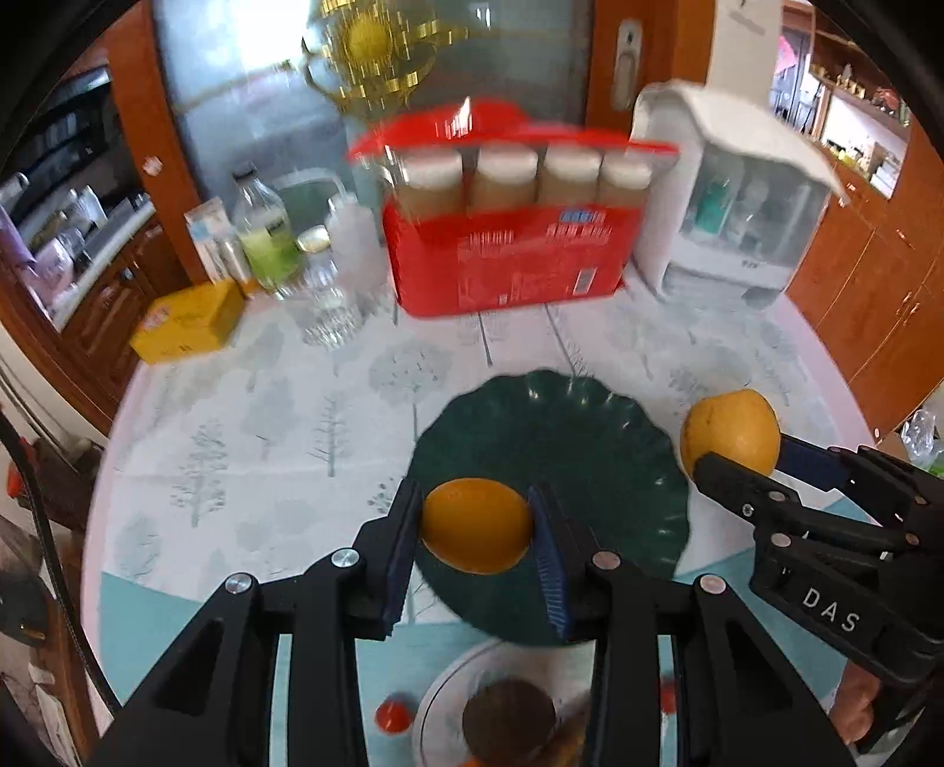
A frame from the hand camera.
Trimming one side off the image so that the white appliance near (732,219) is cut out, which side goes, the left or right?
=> right
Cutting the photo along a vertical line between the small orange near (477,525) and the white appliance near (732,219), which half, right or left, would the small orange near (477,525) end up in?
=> left
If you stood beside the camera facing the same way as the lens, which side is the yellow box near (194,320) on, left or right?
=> left
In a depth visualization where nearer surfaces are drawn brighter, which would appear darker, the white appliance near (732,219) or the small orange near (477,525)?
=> the white appliance
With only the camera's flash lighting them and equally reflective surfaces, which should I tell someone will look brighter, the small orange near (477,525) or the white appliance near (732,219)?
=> the small orange
